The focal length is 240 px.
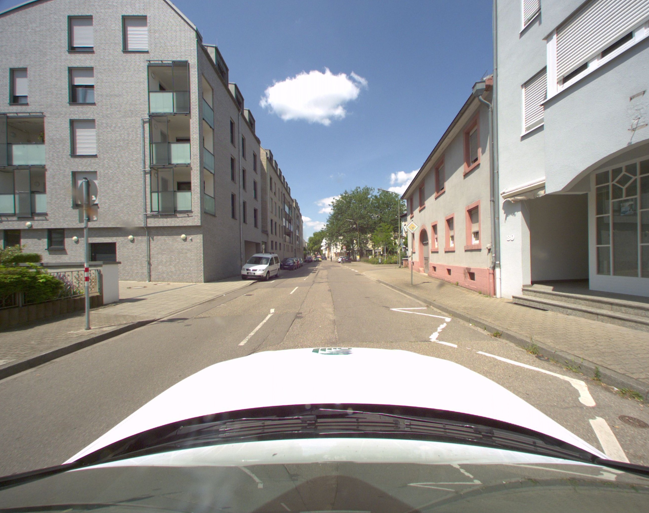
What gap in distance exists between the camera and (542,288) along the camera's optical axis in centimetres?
622

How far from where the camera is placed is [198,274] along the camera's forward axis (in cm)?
1416

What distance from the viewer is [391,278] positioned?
48.0 ft

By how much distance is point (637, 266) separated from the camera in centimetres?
603

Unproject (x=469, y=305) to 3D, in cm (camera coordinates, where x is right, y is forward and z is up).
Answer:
(395, 661, -132)

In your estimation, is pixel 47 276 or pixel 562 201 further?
pixel 562 201

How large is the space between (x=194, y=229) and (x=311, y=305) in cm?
1018

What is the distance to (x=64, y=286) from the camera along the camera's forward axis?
676 cm

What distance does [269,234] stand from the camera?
1233 inches

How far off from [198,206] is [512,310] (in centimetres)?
1484

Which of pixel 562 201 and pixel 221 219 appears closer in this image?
pixel 562 201

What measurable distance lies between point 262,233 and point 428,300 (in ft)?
76.2

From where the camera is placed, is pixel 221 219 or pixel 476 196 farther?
pixel 221 219

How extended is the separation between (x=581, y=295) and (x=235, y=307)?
29.4 ft

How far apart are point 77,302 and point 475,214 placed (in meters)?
13.4

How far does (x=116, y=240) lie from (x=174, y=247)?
3262mm

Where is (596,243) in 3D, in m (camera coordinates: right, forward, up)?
(6.58, 5.79, 0.31)

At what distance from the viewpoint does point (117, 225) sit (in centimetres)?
1401

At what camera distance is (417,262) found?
62.8 feet

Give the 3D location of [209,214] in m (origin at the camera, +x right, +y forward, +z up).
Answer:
(-7.17, 15.31, 2.57)

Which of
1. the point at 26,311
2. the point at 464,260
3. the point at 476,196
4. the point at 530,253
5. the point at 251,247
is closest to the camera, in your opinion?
the point at 26,311

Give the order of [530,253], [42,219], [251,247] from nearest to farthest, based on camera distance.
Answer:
[530,253] < [42,219] < [251,247]

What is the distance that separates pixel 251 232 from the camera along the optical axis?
936 inches
